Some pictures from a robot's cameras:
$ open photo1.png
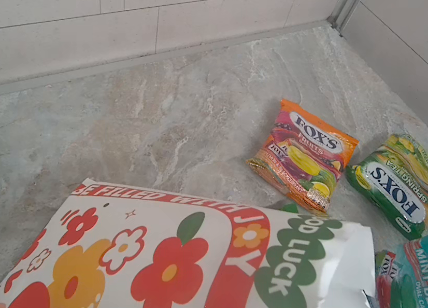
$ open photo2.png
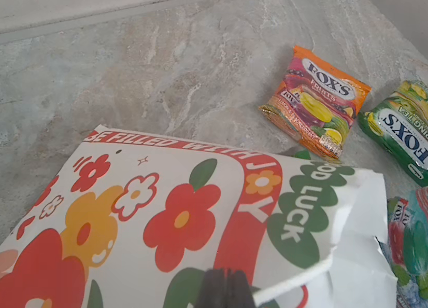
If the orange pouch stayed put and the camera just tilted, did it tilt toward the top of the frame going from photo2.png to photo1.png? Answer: Yes.
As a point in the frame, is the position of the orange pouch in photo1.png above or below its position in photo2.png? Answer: Below.
